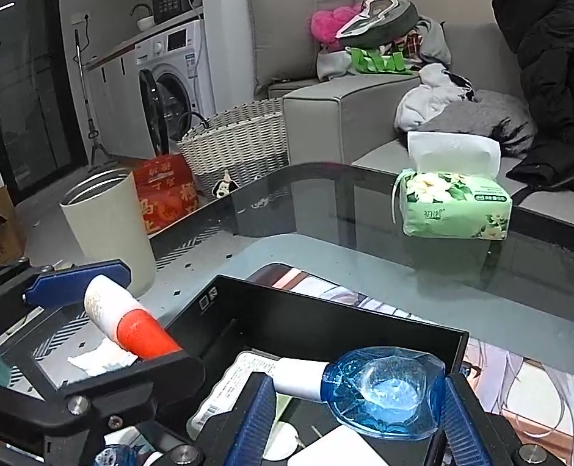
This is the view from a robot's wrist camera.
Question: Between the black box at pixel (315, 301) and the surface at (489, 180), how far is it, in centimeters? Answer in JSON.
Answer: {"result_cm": 28.6}

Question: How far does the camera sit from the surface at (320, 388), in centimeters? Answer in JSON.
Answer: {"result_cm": 10.8}

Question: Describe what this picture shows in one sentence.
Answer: A gripper is working over an open black box on a glass table in a living space, with a tissue pack on the table and a grey sofa, a wicker basket and a washing machine in the background.

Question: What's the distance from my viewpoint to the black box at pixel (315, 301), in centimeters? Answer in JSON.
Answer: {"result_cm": 22.9}

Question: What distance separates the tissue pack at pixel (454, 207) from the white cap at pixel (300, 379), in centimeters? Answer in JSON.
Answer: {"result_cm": 31.6}

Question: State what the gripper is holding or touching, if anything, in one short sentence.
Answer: The gripper is holding a clear blue bottle-like object with a white end.

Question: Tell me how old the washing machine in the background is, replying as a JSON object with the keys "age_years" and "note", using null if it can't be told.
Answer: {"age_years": null, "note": "The washing machine's age can't be told from the photo."}

